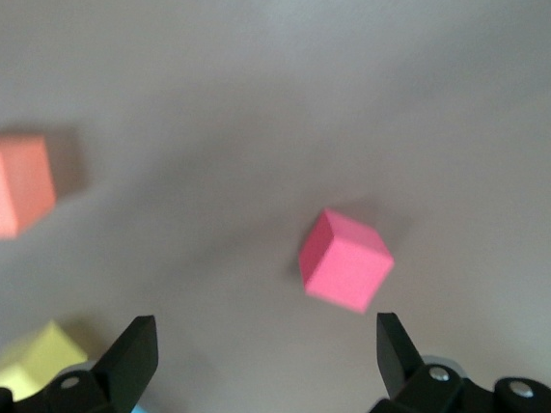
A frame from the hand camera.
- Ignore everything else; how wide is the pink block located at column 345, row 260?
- 8.1cm.
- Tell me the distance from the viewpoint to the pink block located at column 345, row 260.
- 32.8cm.
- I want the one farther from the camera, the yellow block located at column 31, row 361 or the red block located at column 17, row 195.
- The yellow block.
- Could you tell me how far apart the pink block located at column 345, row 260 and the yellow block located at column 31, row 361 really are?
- 31.4cm.
